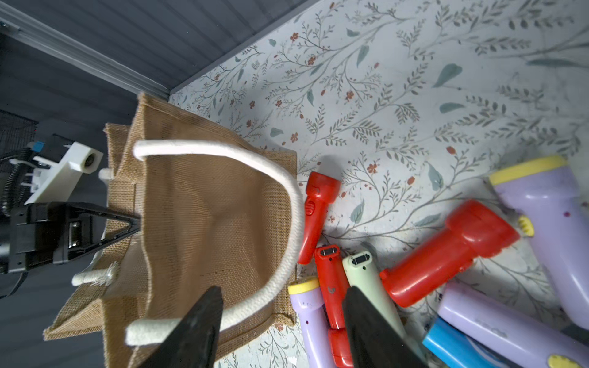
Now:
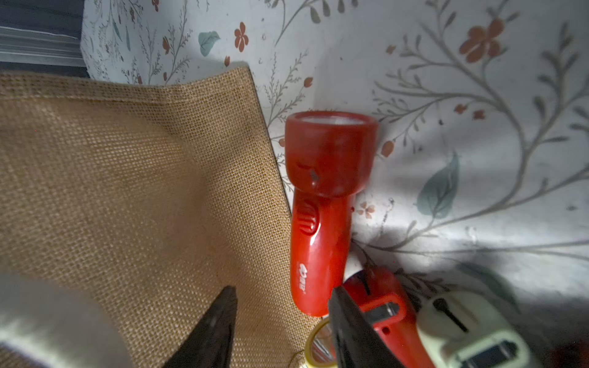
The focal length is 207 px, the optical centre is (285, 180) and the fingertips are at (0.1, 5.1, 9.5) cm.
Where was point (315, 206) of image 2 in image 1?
[314, 205]
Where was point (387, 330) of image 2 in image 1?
[331, 259]
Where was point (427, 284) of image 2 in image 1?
[349, 253]
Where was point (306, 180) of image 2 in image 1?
[314, 194]
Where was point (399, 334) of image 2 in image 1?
[335, 262]
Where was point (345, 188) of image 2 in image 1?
[326, 199]
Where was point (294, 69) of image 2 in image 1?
[314, 157]
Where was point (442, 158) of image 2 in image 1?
[359, 201]
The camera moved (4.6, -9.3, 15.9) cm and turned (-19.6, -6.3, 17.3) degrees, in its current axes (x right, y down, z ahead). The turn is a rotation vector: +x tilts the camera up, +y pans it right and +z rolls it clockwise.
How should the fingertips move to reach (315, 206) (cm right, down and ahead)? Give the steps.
Match in image 1: (314, 205)
Lens distortion: small
Corrected for the turn = (314, 205) rotated by (19.6, 6.3, -17.3) degrees = (334, 120)
Shift in y = 120 - 206 = -86 px
Pixels from centre = 120 - 180 = -60 px
Depth = (focal length * move down - pixels from centre * move ahead) / shift = (207 * (-9.3) - (-60) * 15.9) / (-86) = (-1925.1 - (-954)) / (-86) = -971.1 / (-86) = 11.3 cm
Right of the camera = (x - centre x) * depth / focal length = (315 - 285) * 11.3 / 207 = 1.6 cm
Down from the camera = (y - centre y) * depth / focal length = (206 - 180) * 11.3 / 207 = 1.4 cm
From the fingertips = (right, down, depth) - fingertips = (1.6, 1.4, 11.3) - (0.1, 5.1, 9.5) = (1.5, -3.7, 1.8) cm
Would the fingertips close on that exact spot? no
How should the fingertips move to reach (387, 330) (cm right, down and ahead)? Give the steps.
Match in image 1: (331, 259)
Lens distortion: small
Corrected for the turn = (331, 259) rotated by (19.6, 6.3, -17.3) degrees = (363, 167)
Shift in y = 167 - 330 = -163 px
Pixels from centre = 167 - 180 = -13 px
Depth = (focal length * move down - pixels from centre * move ahead) / shift = (207 * (-9.3) - (-13) * 15.9) / (-163) = (-1925.1 - (-206.7)) / (-163) = -1718.4 / (-163) = 10.5 cm
Right of the camera ≈ 5.2 cm
Down from the camera ≈ 7.1 cm
From the fingertips = (right, down, depth) - fingertips = (5.2, 7.1, 10.5) - (0.1, 5.1, 9.5) = (5.1, 2.0, 1.0) cm
Would the fingertips close on that exact spot? no
